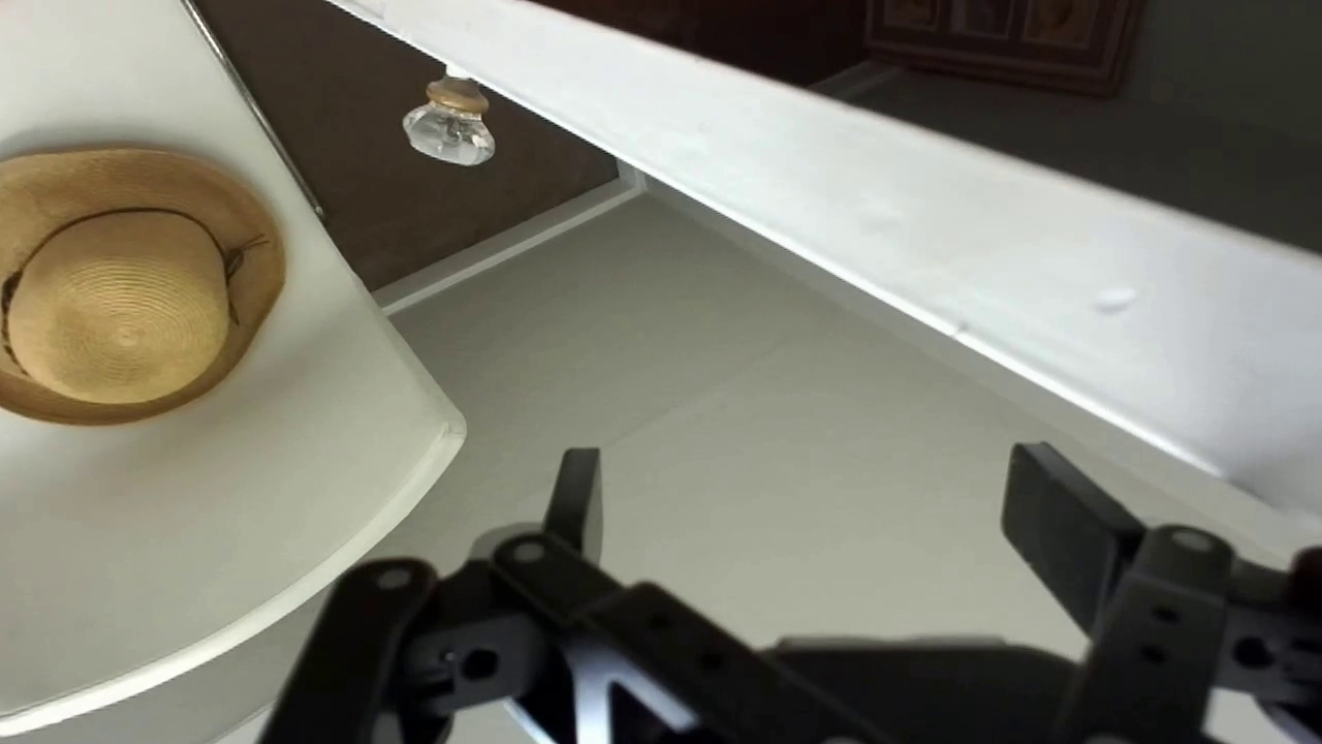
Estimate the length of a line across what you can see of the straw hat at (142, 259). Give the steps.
Actual span ~ 27.5 cm
Edge pixels: (142, 150), (142, 417)
Apparent span = 417 - 150 = 267 px
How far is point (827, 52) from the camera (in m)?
1.725
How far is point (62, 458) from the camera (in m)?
0.775
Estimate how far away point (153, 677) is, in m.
0.637
